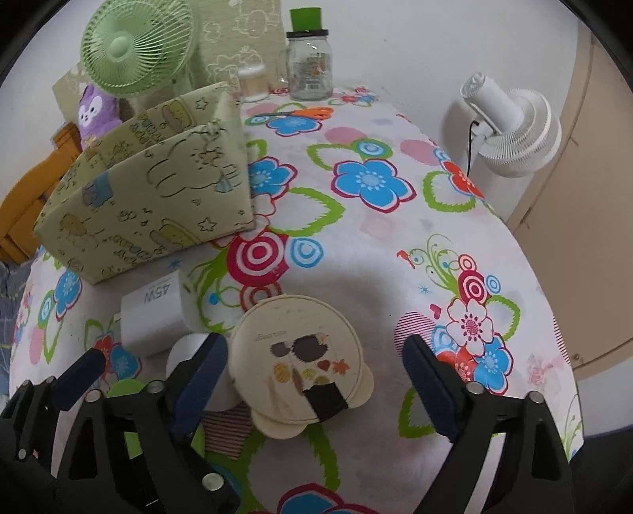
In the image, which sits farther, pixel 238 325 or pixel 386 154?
pixel 386 154

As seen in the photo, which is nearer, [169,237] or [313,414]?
[313,414]

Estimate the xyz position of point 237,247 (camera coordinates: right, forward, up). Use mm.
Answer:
(-61, 186, 19)

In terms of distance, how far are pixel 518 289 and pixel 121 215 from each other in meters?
0.311

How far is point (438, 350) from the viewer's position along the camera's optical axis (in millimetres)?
133

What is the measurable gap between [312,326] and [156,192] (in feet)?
0.428

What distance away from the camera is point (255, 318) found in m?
0.130

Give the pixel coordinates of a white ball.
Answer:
(186, 352)

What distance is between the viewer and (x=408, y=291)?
0.157 metres

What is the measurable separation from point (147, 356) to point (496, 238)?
0.306 m

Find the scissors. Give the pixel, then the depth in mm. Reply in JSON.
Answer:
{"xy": [293, 114], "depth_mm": 323}

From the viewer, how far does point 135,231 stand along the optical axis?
0.477 ft

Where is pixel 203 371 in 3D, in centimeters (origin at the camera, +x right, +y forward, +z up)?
(-4.5, 8.6, -4.1)

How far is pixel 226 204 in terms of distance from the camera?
0.160 meters

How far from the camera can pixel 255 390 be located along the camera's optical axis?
0.353 feet

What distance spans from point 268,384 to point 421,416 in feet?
0.297

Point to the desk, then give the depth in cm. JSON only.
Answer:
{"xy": [396, 222], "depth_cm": 19.0}

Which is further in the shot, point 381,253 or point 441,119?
point 441,119

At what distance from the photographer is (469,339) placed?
0.135 m

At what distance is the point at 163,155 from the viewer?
11.2 centimetres
